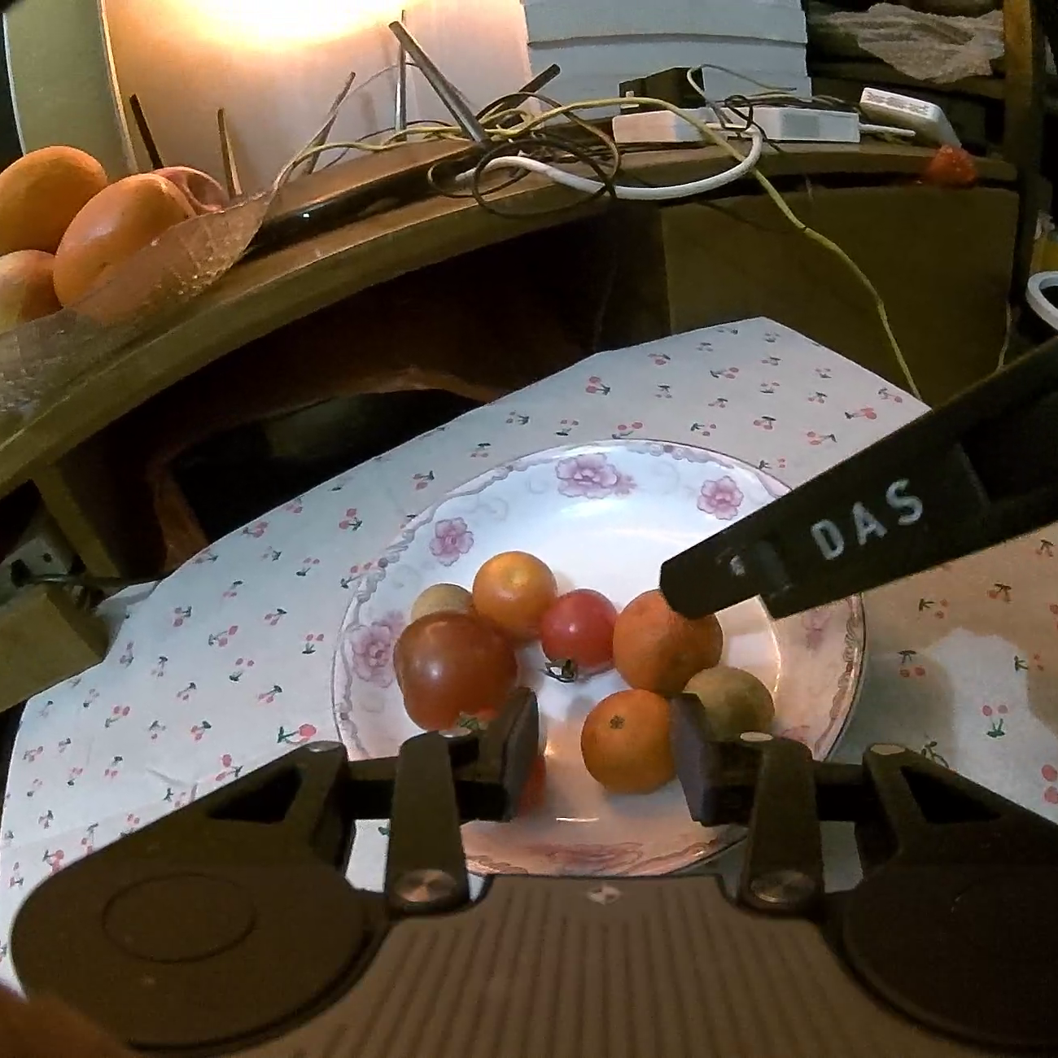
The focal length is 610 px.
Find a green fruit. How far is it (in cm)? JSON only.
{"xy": [441, 596], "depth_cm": 21.5}
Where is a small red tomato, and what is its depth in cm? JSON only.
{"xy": [577, 630], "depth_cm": 20.0}
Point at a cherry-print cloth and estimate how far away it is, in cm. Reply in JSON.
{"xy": [1020, 670], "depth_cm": 18.7}
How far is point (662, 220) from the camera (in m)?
0.338
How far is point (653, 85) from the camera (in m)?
0.427
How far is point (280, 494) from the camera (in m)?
0.366
